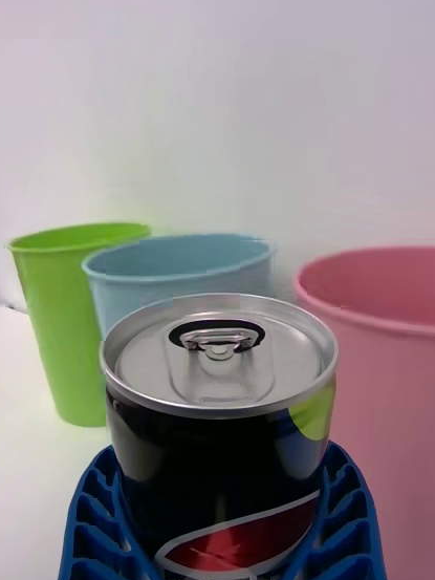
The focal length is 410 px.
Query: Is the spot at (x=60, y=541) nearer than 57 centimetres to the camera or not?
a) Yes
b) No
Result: a
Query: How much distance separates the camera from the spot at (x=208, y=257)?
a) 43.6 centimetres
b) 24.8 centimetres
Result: a
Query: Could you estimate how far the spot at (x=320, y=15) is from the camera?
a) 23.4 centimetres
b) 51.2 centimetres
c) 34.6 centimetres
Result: c
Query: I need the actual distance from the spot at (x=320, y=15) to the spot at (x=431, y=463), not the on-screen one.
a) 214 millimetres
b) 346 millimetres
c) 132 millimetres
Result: b
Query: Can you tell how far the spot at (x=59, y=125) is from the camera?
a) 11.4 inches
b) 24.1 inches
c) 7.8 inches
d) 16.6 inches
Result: b
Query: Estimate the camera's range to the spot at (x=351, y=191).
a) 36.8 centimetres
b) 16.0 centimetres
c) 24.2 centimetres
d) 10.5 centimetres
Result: a
